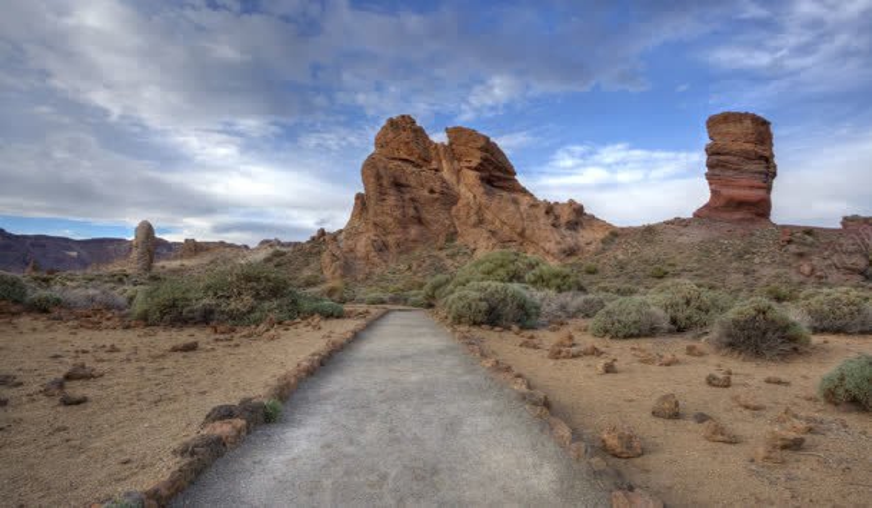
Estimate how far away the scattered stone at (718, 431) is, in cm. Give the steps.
Edge pixels: (702, 432), (738, 438)
True span ≈ 34.3 cm
Apparent span = √((738 - 702)² + (438 - 432)²) = 36 px
Focal length ≈ 480 px
Depth = focal length · true span / apparent span = 480 · 34.3 / 36 = 457.3 cm
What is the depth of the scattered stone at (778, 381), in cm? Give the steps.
Edge pixels: (763, 379), (790, 382)
True span ≈ 38.2 cm
Apparent span = √((790 - 763)² + (382 - 379)²) = 27 px
Depth = focal length · true span / apparent span = 480 · 38.2 / 27 = 679.1 cm
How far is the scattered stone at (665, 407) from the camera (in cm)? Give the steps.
Edge pixels: (650, 411), (681, 411)
True span ≈ 33.0 cm
Apparent span = 681 - 650 = 31 px
Depth = focal length · true span / apparent span = 480 · 33.0 / 31 = 511.0 cm
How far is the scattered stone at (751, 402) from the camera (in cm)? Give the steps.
Edge pixels: (733, 397), (764, 409)
True span ≈ 38.8 cm
Apparent span = √((764 - 733)² + (409 - 397)²) = 33 px
Depth = focal length · true span / apparent span = 480 · 38.8 / 33 = 564.4 cm
